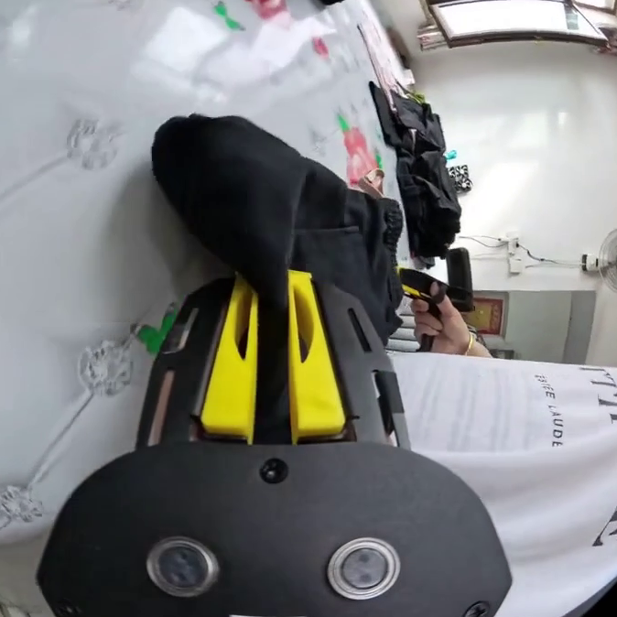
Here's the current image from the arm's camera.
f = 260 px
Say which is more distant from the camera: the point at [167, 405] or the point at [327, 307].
The point at [327, 307]

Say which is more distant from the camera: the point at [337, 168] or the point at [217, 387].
The point at [337, 168]

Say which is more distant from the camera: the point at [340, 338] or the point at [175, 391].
The point at [340, 338]

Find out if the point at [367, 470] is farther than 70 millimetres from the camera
No

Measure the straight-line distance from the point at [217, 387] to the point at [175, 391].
13 millimetres

